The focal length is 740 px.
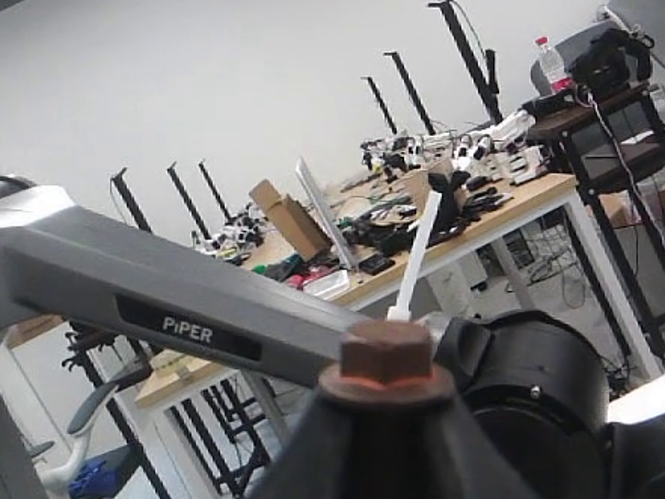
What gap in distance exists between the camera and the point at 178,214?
15.566 ft

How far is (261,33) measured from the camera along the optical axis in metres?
4.57

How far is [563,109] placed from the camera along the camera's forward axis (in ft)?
6.93

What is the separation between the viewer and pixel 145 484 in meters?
2.94

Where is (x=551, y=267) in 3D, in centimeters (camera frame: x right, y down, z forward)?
(103.0, 8.6, 341.5)

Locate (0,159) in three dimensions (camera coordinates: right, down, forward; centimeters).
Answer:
(-203.9, -56.2, 473.6)

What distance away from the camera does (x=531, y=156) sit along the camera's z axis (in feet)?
6.55

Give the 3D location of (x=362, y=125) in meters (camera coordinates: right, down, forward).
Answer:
(0.190, -0.780, 4.622)

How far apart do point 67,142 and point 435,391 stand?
16.189ft

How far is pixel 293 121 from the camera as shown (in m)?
4.64

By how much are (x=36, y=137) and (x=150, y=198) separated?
76.7cm

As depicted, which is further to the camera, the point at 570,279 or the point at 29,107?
the point at 29,107

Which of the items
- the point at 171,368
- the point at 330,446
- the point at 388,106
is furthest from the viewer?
the point at 388,106

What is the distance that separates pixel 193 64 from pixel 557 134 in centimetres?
313.1

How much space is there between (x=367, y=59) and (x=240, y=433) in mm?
2420

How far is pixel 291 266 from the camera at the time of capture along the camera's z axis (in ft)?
7.55

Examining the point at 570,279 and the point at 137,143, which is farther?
the point at 137,143

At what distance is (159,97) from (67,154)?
2.208 ft

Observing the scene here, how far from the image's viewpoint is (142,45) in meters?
4.61

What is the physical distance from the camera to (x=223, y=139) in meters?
4.67

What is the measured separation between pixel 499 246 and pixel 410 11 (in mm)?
2018

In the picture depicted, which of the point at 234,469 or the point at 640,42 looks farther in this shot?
the point at 234,469

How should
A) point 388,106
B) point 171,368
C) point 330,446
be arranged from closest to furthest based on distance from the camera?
point 330,446 → point 171,368 → point 388,106
